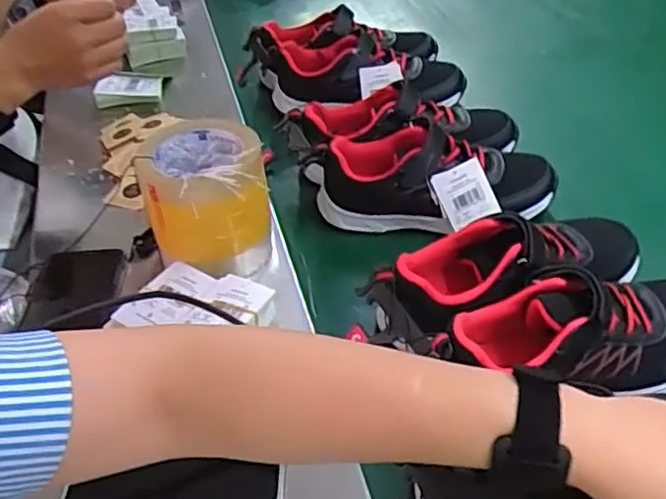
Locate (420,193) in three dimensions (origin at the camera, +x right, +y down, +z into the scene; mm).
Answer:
(85, -55, 641)

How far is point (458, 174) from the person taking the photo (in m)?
0.641

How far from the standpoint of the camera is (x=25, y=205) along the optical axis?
77.7 centimetres

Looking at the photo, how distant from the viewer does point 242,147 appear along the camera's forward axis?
566 mm

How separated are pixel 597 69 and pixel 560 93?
0.248ft

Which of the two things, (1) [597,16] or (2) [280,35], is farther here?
(1) [597,16]

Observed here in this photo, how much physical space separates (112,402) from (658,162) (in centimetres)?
70.1

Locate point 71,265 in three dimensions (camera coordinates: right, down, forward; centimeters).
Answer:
(-24.5, 1.5, 62.2)

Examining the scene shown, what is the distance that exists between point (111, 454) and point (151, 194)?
0.262 metres

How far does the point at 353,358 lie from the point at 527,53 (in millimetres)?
727

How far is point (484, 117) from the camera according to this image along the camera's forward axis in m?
0.728

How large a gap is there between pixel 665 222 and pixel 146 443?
0.616 meters

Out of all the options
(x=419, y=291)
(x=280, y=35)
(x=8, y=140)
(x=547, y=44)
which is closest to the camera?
(x=419, y=291)

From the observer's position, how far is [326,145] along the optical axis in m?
0.653

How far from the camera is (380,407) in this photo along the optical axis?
324 millimetres

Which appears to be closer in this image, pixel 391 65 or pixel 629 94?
pixel 391 65

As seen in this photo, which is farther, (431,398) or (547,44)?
(547,44)

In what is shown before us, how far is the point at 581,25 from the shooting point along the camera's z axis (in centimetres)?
99.0

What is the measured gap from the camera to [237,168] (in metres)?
0.538

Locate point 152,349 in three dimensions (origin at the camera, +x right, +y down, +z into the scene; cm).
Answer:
(-8.9, 4.9, 32.6)

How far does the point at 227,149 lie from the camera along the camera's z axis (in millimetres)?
586

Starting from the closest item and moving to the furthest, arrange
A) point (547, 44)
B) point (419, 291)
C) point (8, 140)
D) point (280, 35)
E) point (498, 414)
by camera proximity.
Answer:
point (498, 414) → point (419, 291) → point (8, 140) → point (280, 35) → point (547, 44)

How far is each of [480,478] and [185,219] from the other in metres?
0.319
